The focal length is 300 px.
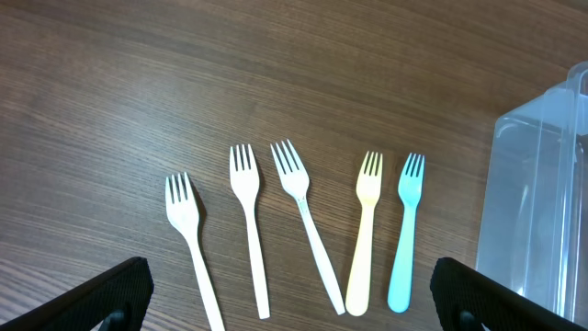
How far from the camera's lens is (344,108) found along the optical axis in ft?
1.08

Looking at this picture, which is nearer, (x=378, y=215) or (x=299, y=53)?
(x=378, y=215)

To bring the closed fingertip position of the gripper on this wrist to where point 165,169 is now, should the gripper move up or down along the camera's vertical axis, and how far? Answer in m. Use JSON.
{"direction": "up", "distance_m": 0.030}

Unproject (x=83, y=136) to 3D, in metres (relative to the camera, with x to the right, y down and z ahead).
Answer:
(-0.208, -0.029, 0.291)

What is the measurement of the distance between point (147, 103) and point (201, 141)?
0.226 feet

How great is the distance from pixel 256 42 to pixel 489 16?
30.2cm

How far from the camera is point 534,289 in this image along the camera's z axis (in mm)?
238

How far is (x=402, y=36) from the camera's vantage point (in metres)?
0.36

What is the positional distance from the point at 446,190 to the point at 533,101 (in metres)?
0.12

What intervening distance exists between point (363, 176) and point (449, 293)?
0.23 m

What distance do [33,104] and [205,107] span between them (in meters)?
0.17

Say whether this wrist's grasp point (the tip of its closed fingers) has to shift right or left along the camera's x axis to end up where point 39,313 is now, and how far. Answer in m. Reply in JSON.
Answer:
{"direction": "left", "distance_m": 0.051}

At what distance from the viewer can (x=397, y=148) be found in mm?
326

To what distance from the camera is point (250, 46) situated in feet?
1.09

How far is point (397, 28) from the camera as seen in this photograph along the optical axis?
1.179 feet

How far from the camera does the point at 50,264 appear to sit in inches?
10.41

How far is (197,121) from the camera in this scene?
307 millimetres

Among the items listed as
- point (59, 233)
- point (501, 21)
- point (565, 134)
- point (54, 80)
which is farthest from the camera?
point (501, 21)

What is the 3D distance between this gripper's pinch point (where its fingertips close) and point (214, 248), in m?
0.21

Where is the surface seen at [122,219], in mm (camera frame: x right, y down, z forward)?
(-162, 50, 279)

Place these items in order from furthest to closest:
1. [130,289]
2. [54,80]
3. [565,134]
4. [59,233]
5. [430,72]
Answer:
[430,72] > [54,80] > [59,233] > [565,134] > [130,289]

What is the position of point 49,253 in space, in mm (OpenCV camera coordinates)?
(-221, 78, 266)

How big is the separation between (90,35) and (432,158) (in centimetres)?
39.1

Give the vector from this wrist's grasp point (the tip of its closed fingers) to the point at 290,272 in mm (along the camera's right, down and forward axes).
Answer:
(-3, 69, 192)

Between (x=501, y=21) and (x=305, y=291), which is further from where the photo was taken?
(x=501, y=21)

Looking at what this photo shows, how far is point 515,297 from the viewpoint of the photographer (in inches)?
2.64

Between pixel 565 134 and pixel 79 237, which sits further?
pixel 79 237
